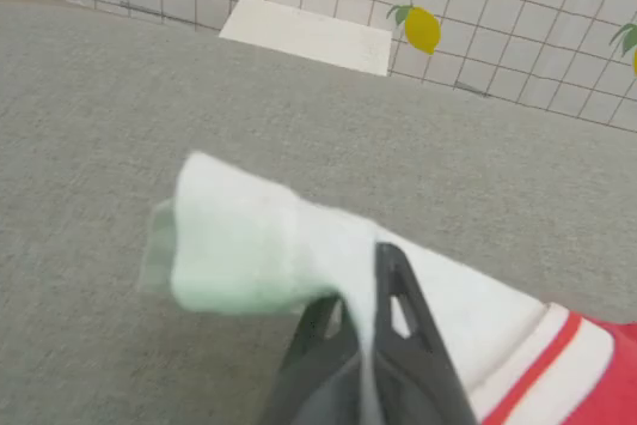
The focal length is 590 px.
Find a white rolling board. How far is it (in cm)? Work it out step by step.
Location: (265, 24)
Edge pixels: (229, 15), (388, 54)
Size in the image = sqrt((388 - 229)^2 + (54 - 15)^2) = 164 px
Real size: about 22.0 cm
Depth = focal length * real size / size in the image = 590 * 22.0 / 164 = 79.1 cm
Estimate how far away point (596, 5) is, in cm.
77.9
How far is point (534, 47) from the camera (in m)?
0.832
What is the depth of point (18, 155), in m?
0.245
